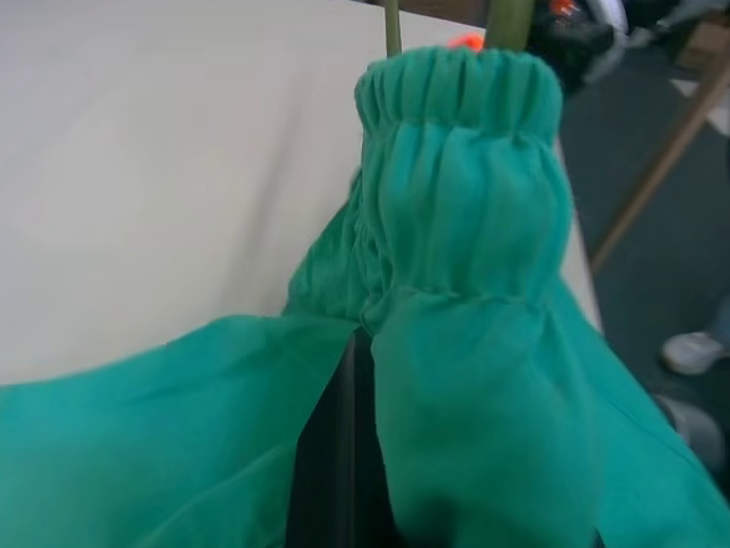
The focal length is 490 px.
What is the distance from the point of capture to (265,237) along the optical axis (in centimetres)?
28.9

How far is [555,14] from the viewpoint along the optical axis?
0.244m

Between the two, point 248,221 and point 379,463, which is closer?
point 379,463

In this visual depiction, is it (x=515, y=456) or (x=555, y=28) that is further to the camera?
(x=555, y=28)

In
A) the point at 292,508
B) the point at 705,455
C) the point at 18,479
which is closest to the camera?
the point at 292,508

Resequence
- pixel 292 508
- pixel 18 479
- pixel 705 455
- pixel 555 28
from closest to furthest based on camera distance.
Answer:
pixel 292 508
pixel 18 479
pixel 555 28
pixel 705 455

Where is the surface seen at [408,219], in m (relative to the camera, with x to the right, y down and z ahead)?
(0.006, -0.007, 0.067)

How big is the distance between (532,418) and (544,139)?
3.9cm

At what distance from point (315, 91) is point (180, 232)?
191 mm

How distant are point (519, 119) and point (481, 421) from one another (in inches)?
1.67

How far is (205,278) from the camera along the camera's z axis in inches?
10.34

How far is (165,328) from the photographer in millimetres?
239

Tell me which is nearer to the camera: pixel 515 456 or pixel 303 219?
pixel 515 456

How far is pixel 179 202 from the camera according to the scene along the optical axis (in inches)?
11.68

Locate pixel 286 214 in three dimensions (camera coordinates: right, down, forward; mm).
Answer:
(-48, -37, 304)

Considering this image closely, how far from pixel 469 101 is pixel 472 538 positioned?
60 millimetres

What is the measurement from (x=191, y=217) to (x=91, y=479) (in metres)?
0.165

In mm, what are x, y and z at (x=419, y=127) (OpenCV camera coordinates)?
(8, -21, 70)

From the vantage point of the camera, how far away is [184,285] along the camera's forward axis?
0.846 feet

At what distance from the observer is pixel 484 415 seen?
0.067 m

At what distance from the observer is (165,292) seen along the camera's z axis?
25.3 centimetres

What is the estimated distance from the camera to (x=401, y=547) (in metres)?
0.064

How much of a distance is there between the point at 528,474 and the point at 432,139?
4.7 centimetres
